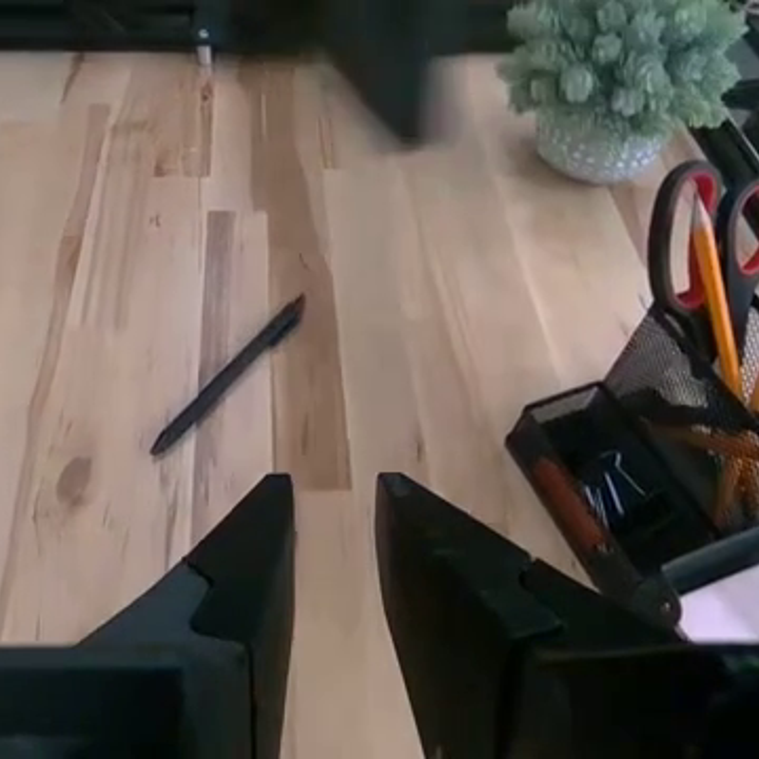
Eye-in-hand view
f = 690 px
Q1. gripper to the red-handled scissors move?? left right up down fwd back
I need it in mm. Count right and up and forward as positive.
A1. 194, 22, 226

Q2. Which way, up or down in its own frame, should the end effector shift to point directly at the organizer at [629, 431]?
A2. down

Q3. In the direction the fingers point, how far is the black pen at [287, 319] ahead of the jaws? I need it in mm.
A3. 328

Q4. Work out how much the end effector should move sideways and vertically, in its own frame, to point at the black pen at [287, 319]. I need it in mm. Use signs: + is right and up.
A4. -6, -61

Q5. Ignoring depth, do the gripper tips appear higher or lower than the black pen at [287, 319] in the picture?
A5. lower

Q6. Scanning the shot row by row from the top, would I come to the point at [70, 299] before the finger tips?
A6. yes

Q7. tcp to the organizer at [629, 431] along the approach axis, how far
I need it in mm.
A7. 237

